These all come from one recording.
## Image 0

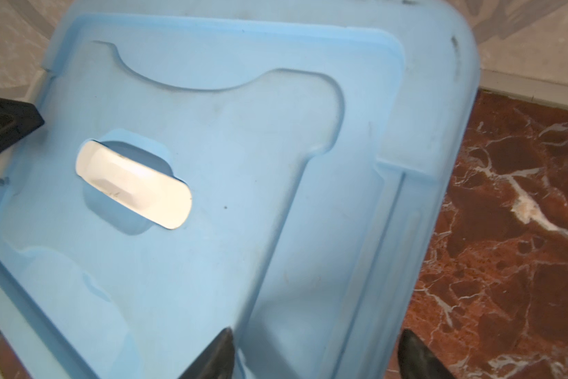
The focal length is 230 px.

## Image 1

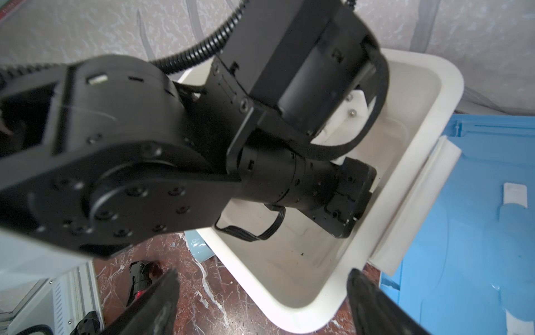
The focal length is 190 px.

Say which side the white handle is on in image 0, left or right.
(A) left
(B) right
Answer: (A)
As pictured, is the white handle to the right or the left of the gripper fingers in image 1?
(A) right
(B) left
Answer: (A)
